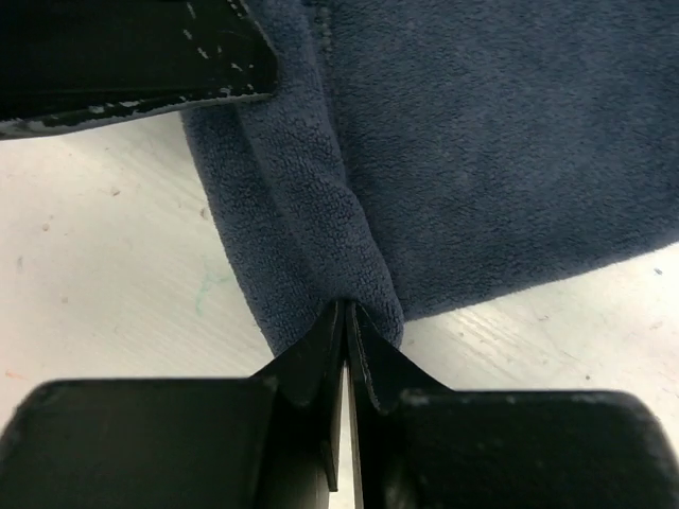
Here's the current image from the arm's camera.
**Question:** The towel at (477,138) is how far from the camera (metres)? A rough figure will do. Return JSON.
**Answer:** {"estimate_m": 0.14}

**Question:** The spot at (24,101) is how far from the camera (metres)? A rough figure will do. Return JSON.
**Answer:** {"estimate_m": 0.07}

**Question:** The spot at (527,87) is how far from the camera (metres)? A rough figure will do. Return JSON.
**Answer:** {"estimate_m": 0.13}

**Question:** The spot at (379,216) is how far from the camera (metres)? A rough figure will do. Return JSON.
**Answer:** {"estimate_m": 0.15}

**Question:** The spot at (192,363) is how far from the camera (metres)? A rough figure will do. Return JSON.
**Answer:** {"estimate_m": 0.18}

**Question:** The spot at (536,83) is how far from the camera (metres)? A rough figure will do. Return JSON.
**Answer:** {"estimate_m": 0.13}

